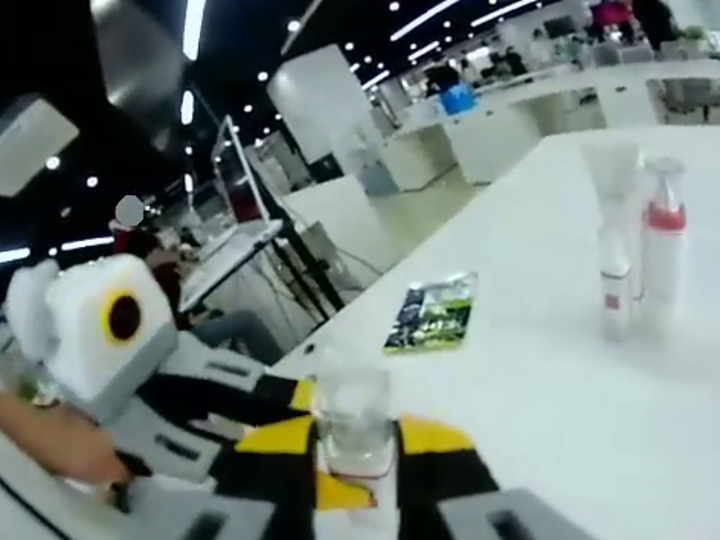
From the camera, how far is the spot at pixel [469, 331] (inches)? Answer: Roughly 14.8 in.
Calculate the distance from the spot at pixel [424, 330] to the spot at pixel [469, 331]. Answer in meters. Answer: Close to 0.065 m.
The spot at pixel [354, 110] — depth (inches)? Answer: 170.6 in.
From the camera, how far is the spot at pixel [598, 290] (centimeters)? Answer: Roughly 30.3 cm from the viewpoint.
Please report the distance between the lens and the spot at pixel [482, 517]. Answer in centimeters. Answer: I'd say 4.5 cm.
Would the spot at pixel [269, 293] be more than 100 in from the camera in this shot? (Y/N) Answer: N
